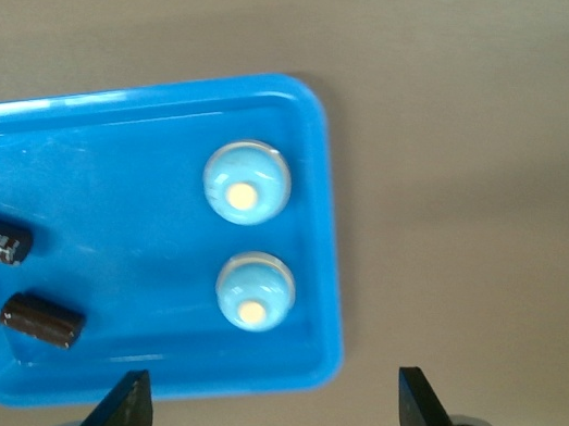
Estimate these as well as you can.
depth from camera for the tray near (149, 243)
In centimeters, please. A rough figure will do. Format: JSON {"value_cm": 36}
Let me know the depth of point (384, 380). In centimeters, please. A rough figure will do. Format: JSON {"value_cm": 40}
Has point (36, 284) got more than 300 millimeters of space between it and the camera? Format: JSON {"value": true}
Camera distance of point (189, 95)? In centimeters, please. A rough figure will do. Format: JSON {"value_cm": 29}
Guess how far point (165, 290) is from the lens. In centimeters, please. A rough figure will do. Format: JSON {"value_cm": 37}
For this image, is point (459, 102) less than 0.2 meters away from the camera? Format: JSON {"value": false}
